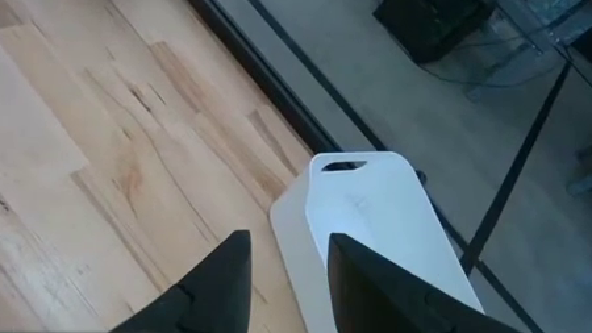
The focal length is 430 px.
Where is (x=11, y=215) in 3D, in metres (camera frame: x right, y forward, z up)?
(-0.204, 0.285, -0.035)

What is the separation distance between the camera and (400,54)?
2723mm

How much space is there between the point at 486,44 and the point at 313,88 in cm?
179.1

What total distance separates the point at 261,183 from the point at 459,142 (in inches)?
91.73

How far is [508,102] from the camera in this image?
325.5cm

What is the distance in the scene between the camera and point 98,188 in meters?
0.332

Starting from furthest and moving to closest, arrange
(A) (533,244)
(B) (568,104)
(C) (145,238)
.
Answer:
(B) (568,104), (A) (533,244), (C) (145,238)

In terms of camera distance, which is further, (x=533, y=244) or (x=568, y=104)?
(x=568, y=104)

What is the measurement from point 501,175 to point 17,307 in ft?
8.996

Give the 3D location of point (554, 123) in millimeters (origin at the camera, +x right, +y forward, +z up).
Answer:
(1969, 3511, 331)

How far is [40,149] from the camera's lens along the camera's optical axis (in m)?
0.320

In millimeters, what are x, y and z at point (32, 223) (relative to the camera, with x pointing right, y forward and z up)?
(-191, 291, -41)

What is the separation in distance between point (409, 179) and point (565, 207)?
2.912 meters

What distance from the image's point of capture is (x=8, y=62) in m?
0.340

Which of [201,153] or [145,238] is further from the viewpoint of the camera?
[201,153]

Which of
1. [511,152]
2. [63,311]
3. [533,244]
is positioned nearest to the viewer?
[63,311]

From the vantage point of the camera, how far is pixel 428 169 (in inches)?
88.12

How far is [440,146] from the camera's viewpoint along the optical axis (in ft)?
7.931

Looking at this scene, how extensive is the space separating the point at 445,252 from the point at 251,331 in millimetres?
196

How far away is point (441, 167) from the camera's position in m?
2.316

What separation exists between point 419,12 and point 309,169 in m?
2.592

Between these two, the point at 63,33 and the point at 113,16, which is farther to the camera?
the point at 113,16

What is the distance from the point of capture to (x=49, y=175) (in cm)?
31.4
